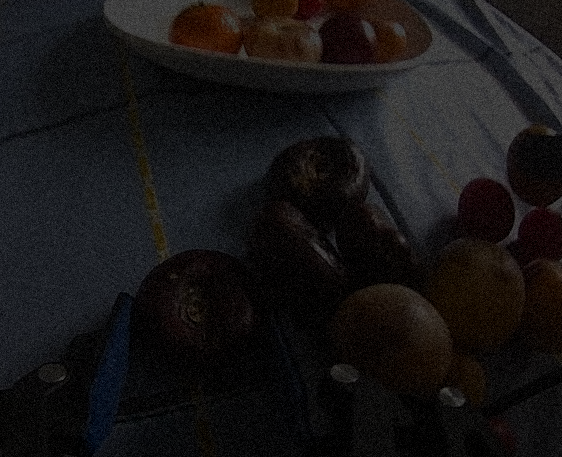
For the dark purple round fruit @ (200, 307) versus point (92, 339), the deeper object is the dark purple round fruit @ (200, 307).
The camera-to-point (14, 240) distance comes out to 13.6 cm.
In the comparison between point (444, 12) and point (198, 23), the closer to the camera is point (198, 23).
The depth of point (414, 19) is 26.5 cm.
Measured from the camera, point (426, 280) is 13.5 cm away.
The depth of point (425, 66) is 27.7 cm.
